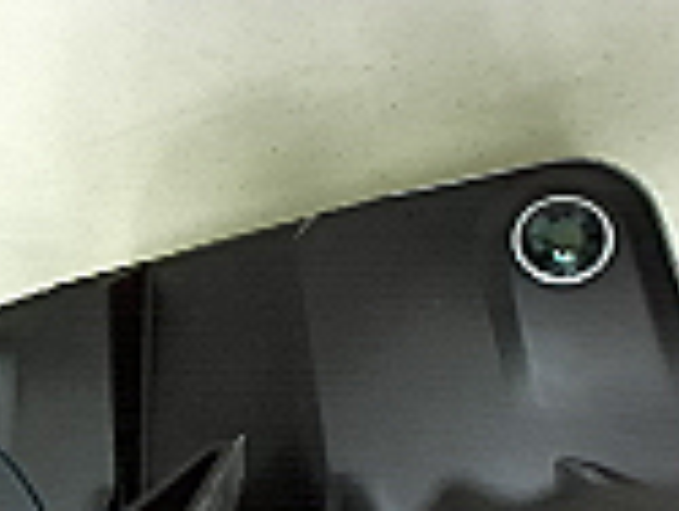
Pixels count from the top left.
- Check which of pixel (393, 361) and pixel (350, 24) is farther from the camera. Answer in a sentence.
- Out of pixel (393, 361) and pixel (350, 24), the one further from the camera is pixel (350, 24).
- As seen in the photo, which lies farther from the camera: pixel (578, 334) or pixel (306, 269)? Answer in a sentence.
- Comparing pixel (578, 334) with pixel (306, 269), the object at greater depth is pixel (306, 269).
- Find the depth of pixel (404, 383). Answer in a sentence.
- In camera coordinates, pixel (404, 383) has a depth of 0.324 m.
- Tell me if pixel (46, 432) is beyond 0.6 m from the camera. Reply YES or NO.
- NO
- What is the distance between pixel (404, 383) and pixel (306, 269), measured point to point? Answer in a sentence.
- The estimated distance from pixel (306, 269) to pixel (404, 383) is 0.106 m.
